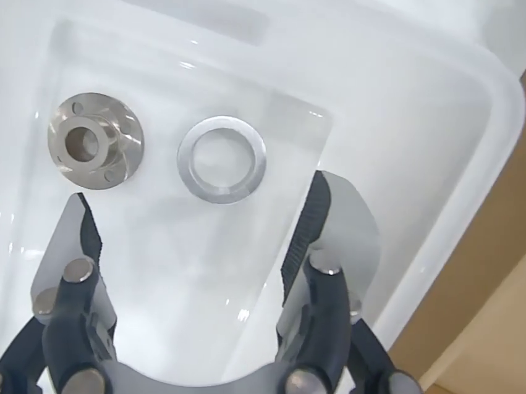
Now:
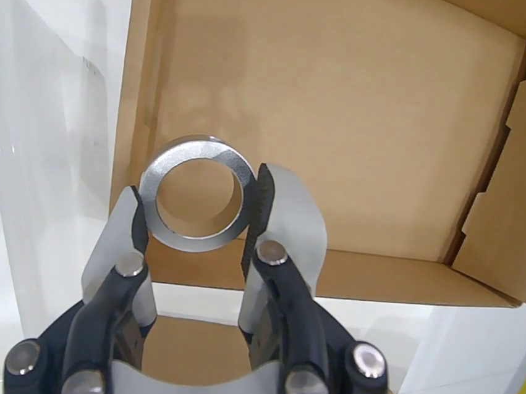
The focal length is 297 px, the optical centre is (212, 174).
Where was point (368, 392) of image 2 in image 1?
on the gripper
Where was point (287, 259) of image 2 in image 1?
on the gripper
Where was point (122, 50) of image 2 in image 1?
[416, 166]
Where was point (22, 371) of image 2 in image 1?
on the gripper
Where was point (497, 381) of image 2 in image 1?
out of view
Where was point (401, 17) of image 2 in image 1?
out of view
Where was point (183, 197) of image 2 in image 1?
hidden
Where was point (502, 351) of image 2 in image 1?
out of view
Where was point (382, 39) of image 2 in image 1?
out of view
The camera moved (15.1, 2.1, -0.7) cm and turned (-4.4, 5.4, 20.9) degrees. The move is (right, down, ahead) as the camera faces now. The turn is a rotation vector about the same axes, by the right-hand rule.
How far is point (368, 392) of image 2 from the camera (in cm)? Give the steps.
In image 1: it moves with the camera, so can't triangulate
Depth ~ 6.0 cm
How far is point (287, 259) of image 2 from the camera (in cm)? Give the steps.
In image 1: it moves with the camera, so can't triangulate
Depth ~ 8.2 cm
